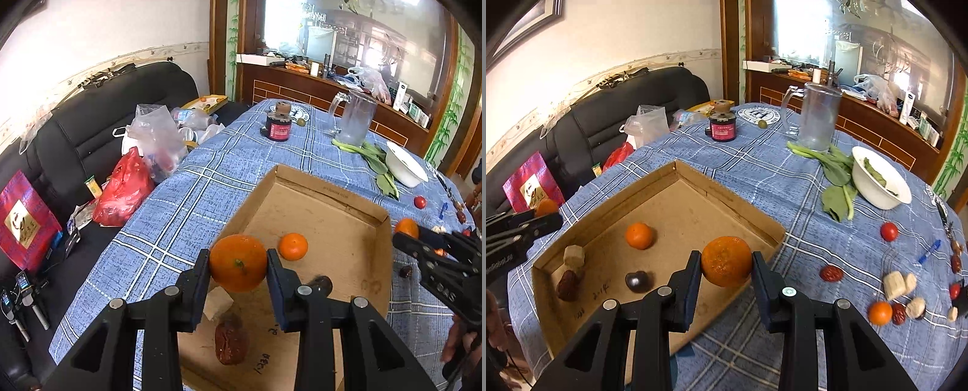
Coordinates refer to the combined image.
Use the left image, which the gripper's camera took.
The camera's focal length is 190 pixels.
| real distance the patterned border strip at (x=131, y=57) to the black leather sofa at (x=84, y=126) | 58.7 centimeters |
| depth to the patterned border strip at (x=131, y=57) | 81.1 centimeters |
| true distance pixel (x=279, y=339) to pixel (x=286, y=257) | 9.4 centimeters |
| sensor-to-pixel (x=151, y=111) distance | 67.1 centimeters |
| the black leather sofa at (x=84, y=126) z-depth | 62.3 centimeters |
